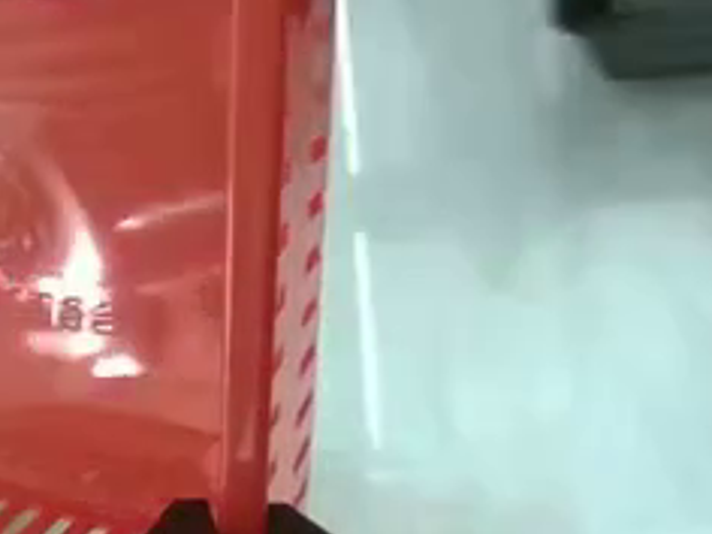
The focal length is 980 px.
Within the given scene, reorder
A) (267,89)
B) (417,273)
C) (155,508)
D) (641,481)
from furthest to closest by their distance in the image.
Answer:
1. (417,273)
2. (641,481)
3. (155,508)
4. (267,89)

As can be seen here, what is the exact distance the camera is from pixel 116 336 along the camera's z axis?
0.17 metres

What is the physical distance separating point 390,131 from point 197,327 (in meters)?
0.21

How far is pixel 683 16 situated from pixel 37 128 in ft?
0.66

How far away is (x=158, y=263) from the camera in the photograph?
0.541ft

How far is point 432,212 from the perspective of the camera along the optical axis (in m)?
0.34

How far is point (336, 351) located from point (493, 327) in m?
0.05

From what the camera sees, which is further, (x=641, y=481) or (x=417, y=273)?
(x=417, y=273)

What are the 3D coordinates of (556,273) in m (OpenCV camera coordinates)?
(0.060, 0.003, 0.327)

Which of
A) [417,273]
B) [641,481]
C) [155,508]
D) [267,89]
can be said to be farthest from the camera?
[417,273]

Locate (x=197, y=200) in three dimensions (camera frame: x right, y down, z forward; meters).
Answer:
(-0.026, -0.011, 0.162)

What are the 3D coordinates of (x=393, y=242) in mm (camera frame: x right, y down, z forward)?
(11, -7, 344)

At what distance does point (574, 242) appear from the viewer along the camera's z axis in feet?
1.08

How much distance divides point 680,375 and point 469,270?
7.0 centimetres

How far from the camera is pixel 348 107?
0.37 meters

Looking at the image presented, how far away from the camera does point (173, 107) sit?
0.531 ft

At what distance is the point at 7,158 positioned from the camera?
0.563 ft

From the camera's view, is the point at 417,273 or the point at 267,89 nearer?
the point at 267,89

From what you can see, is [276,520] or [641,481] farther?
[641,481]

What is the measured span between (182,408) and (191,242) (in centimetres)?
2.9

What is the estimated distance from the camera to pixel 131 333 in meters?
0.17

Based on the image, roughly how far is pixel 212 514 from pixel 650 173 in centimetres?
26.3

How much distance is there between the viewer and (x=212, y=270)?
162 millimetres
